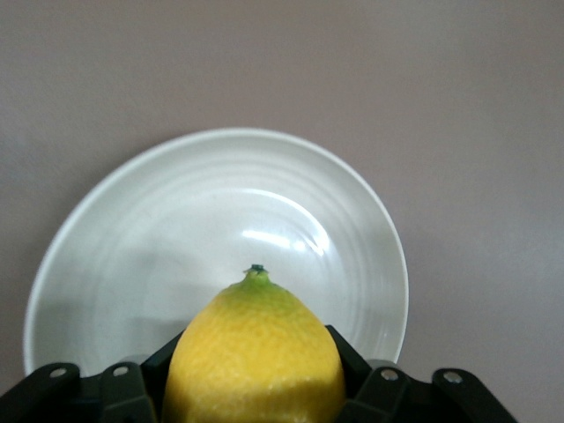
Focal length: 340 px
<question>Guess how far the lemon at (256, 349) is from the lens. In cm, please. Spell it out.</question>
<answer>Ten centimetres</answer>
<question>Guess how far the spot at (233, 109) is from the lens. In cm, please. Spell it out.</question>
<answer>Nineteen centimetres</answer>
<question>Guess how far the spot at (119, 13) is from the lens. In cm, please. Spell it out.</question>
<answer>Seventeen centimetres</answer>
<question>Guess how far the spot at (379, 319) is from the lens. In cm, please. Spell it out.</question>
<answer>Twenty-one centimetres</answer>
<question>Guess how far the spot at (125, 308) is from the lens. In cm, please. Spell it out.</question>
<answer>Seventeen centimetres</answer>
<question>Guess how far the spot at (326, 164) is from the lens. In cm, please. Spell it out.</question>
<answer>Eighteen centimetres</answer>
